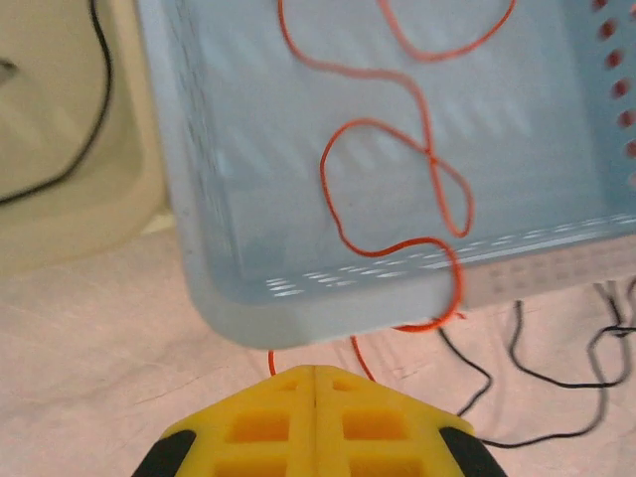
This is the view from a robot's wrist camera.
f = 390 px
Q1. In which lateral direction, left or right, does the blue basket at x=200, y=249 sit relative to the gripper?
A1. That's left.

Q2. As viewed from the wrist camera, by how much is the blue basket at x=200, y=249 above or below the gripper's line?
A2. Go 1.2 inches up.

Q3. Find the distance between the blue basket at x=200, y=249 and the camera.
A3. Approximately 3.5 inches.

